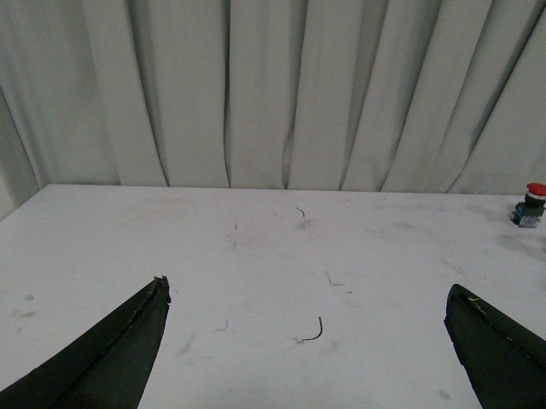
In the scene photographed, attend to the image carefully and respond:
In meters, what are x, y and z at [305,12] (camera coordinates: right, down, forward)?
(0.048, -0.294, 0.502)

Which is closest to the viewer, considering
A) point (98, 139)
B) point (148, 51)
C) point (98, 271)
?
point (98, 271)

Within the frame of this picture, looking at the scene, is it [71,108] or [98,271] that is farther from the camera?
[71,108]

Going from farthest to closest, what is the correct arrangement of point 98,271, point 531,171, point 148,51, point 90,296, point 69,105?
1. point 531,171
2. point 69,105
3. point 148,51
4. point 98,271
5. point 90,296

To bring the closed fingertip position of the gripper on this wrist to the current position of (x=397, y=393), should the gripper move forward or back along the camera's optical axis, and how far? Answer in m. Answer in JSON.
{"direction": "forward", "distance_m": 0.236}

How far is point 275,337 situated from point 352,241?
0.761ft

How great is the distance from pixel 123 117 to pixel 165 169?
0.13 meters

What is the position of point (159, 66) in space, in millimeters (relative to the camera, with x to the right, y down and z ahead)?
(-182, -228, 539)

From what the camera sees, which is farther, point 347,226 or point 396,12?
point 347,226

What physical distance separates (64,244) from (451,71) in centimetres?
66.5

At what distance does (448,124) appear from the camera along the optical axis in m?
0.60

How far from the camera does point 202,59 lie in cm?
53.3

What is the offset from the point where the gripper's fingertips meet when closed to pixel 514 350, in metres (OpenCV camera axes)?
(0.045, 0.010, -0.027)

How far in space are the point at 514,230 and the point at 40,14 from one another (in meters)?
0.84

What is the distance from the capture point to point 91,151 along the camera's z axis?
0.64m

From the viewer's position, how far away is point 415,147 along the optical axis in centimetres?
62.6

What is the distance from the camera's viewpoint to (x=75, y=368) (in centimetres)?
6.4

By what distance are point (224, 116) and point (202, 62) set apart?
0.10 metres

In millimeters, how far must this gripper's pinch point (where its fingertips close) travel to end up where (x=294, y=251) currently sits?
430

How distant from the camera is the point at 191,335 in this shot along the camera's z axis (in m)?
0.39

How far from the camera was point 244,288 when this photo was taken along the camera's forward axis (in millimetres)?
454

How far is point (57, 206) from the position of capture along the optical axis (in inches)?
24.15

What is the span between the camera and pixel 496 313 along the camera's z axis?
0.09 meters

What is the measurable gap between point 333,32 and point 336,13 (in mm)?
26

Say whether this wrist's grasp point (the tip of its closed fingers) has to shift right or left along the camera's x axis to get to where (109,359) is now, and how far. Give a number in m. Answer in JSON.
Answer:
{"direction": "left", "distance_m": 0.043}

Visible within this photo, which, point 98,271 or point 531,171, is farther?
point 531,171

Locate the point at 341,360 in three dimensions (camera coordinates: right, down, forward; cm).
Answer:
(7.4, 16.3, 36.7)
